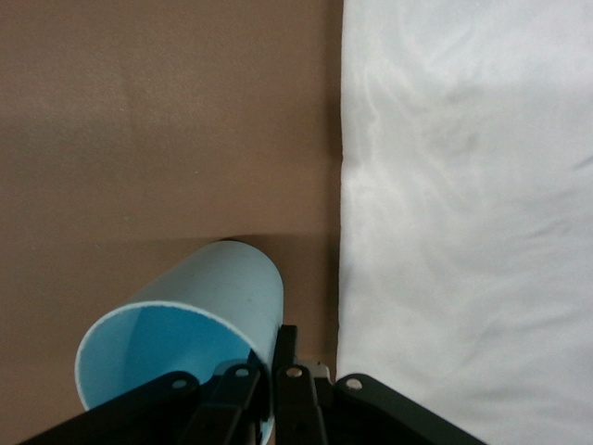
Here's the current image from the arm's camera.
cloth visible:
1.
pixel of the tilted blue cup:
(218,291)
